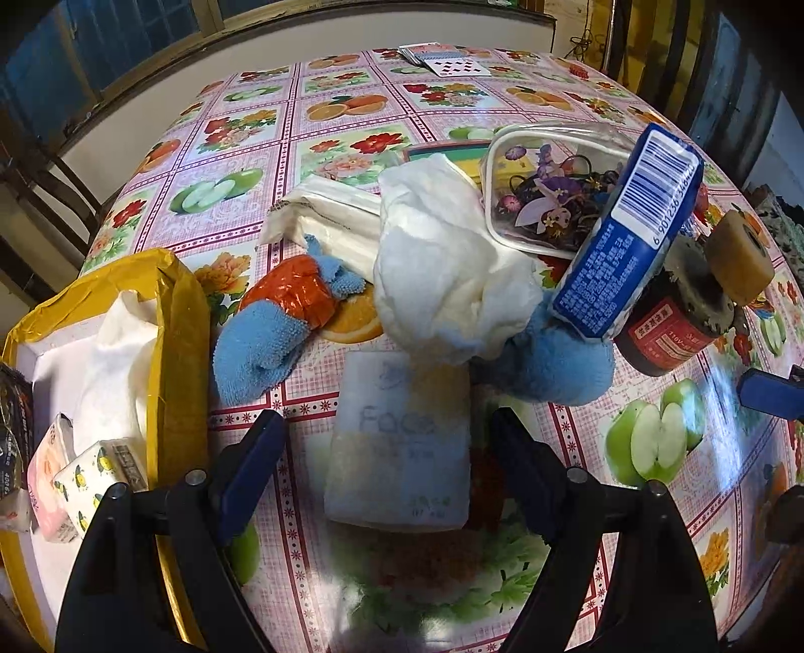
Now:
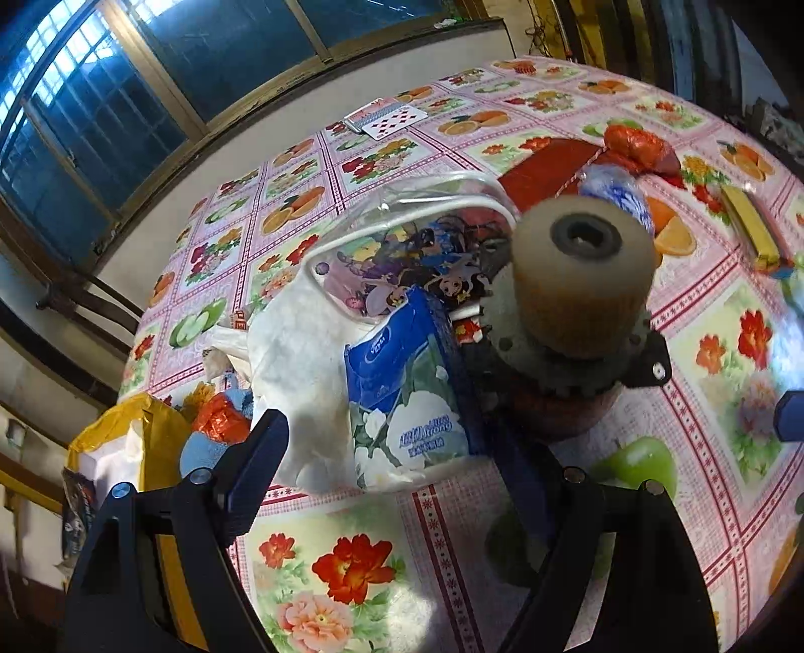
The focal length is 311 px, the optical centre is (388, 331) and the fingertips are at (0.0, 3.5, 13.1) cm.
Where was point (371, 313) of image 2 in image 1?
[517, 221]
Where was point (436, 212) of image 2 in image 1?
[621, 156]
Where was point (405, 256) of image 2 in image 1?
[589, 182]
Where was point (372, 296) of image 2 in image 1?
[532, 205]
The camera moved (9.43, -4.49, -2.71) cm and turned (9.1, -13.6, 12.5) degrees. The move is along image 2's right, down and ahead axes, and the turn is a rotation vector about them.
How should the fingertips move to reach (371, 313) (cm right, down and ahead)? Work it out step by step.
In image 1: (517, 221)
Lens distortion: noticeable, but triangulation still works here
With the camera's turn undone = (517, 221) rotated by (-9.1, 13.6, -12.5) degrees = (579, 229)
Disparity in x = 579 - 371 = 208 px
Pixels from centre = 579 - 388 = 191 px
Depth = (focal length * move right - pixels from centre * move ahead) / disparity = (311 * 9.43 - 191 * (-2.71)) / 208 = (2932.73 - (-517.61)) / 208 = 3450.34 / 208 = 16.6 cm
Right of the camera = (x - centre x) * depth / focal length = (371 - 388) * 16.6 / 311 = -0.9 cm
Down from the camera = (y - centre y) * depth / focal length = (313 - 331) * 16.6 / 311 = -1.0 cm
From the fingertips = (right, down, depth) - fingertips = (-0.9, -1.0, 16.6) - (0.0, 3.5, 13.1) = (-0.9, -4.5, 3.5) cm
Between the fingers? no
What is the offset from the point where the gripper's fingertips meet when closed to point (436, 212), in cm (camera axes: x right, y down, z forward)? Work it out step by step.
In image 1: (621, 156)
Lens distortion: too large to triangulate
Depth by eye: about 11.6 cm
Right of the camera: about 1.9 cm
Down from the camera: about -4.7 cm
From the fingertips = (right, down, depth) - fingertips = (1.9, -4.7, 11.6) - (0.0, 3.5, 13.1) = (1.9, -8.2, -1.5) cm
Between the fingers? no
